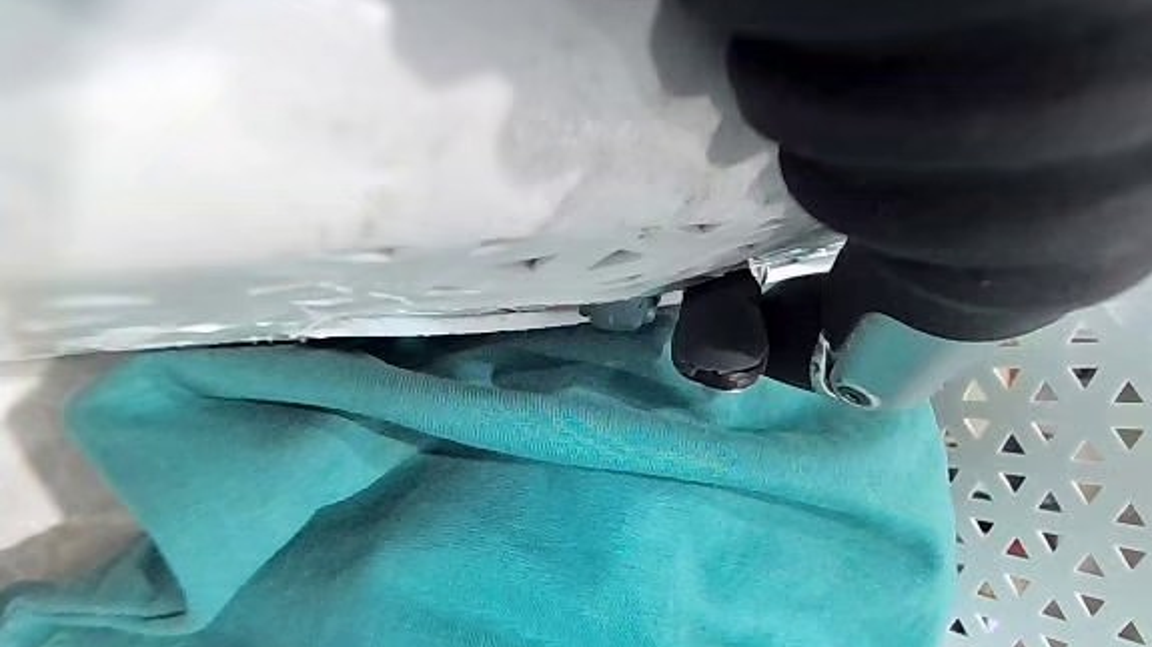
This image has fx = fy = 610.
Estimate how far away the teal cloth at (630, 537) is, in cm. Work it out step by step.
Real span ≈ 14.5 cm
Endpoints: (149, 537), (952, 537)
Span in the image = 952 - 149 = 803 px
Depth = focal length · real span / span in the image = 610 · 14.5 / 803 = 11.0 cm
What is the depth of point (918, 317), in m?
0.080
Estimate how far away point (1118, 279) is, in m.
0.068
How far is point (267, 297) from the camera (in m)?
0.068
